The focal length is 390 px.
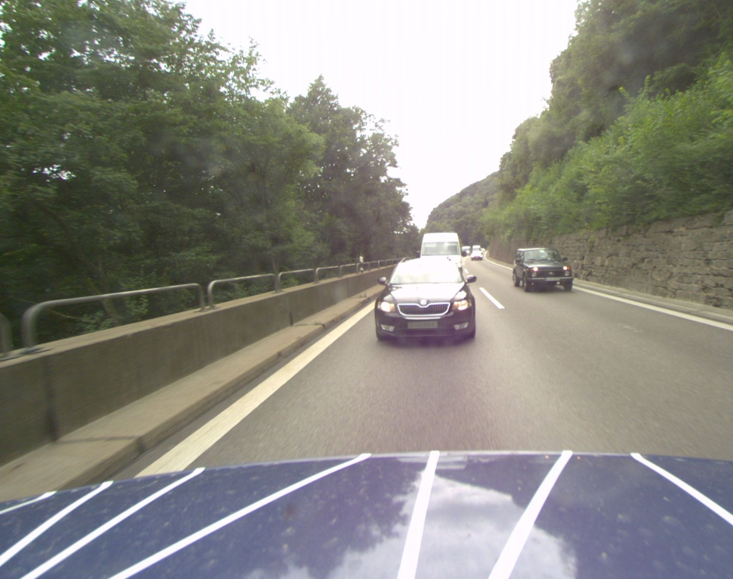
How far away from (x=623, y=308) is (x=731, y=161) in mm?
4315

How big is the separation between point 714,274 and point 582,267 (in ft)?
29.0

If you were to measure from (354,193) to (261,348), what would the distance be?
27489mm

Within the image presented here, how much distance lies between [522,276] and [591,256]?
3.74 m

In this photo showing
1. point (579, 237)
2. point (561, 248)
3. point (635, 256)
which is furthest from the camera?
point (561, 248)

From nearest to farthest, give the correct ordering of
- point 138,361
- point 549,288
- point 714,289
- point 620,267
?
point 138,361 < point 714,289 < point 620,267 < point 549,288

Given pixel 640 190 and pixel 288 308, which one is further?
pixel 640 190

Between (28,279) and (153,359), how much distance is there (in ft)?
22.5

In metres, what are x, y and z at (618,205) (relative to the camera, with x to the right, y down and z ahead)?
(9.62, -3.17, 13.23)

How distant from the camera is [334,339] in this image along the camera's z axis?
8.25 meters

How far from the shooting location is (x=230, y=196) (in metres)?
18.8

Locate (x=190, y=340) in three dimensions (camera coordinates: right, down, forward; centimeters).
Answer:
(-212, 61, 549)

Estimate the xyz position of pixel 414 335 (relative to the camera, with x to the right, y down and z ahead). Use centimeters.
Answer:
(81, 72, 619)

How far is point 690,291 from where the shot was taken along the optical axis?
8604 millimetres

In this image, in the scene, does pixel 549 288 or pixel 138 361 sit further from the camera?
pixel 549 288

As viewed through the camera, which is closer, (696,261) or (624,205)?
(696,261)

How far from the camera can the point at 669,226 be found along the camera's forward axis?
10.0m

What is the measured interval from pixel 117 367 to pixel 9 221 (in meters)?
7.01

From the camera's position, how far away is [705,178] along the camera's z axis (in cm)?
825

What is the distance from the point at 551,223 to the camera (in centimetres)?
2272

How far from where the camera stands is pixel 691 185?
29.0 feet

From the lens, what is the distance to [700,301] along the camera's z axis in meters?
8.15

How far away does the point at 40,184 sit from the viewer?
11.9 metres
